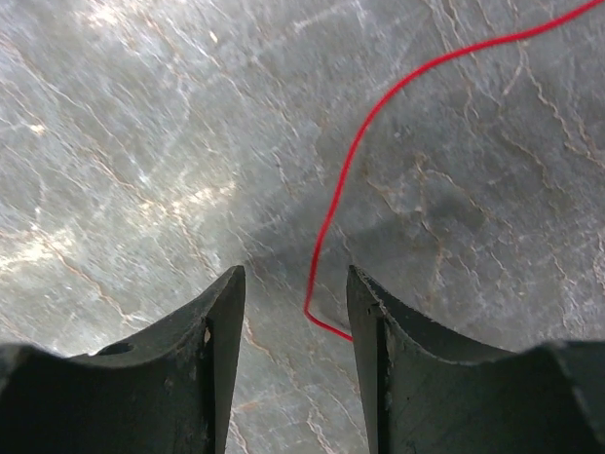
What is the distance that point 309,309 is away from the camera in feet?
0.54

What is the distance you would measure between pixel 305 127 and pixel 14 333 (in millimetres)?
163

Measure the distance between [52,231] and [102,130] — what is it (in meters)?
0.05

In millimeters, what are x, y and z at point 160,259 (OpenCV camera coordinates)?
(-59, 14, 157)

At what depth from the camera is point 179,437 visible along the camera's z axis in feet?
0.23

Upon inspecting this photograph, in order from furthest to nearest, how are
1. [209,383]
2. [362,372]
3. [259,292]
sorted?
[259,292] > [362,372] > [209,383]

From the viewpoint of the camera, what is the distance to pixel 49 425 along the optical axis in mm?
39

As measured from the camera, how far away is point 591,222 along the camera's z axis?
0.15 m

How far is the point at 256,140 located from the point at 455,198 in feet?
0.26

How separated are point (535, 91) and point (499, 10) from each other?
0.03 m

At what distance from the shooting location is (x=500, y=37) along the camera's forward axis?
12.4cm

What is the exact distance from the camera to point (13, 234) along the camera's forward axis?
154mm

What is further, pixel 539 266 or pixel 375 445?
pixel 539 266

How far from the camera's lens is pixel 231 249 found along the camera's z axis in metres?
0.15

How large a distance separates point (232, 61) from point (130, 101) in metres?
0.04

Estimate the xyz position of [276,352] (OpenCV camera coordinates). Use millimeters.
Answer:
(-12, 57, 174)

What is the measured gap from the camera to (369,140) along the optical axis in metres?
0.14

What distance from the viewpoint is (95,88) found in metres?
0.13

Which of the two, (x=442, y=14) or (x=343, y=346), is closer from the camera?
(x=442, y=14)

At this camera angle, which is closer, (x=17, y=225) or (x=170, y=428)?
(x=170, y=428)

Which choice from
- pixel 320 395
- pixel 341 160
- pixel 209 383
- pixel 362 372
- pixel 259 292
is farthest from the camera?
pixel 320 395

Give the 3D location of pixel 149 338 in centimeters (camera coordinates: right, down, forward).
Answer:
(-3.3, 2.4, 8.3)

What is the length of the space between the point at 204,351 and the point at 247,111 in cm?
8.4
